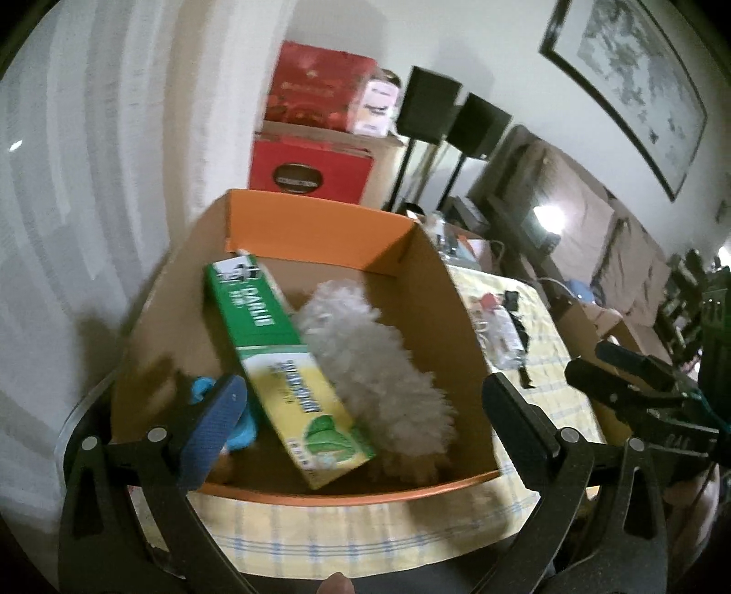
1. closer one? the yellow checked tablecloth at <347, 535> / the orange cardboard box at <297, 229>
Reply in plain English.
Pretty sure it's the yellow checked tablecloth.
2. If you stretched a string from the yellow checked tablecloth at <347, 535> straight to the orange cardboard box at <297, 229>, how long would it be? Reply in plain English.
Looks like 32.6 cm.
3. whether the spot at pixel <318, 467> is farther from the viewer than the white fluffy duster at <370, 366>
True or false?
False.
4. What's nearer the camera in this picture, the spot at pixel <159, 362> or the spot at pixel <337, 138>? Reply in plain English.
The spot at pixel <159, 362>, by the look of it.
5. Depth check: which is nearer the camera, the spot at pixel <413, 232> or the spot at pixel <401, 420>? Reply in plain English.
Closer: the spot at pixel <401, 420>
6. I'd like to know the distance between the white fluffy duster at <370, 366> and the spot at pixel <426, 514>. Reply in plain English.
Straight line: 14.8 cm.
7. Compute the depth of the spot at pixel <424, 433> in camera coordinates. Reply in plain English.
19.0 cm.
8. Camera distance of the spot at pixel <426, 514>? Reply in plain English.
I'd estimate 18.7 cm.
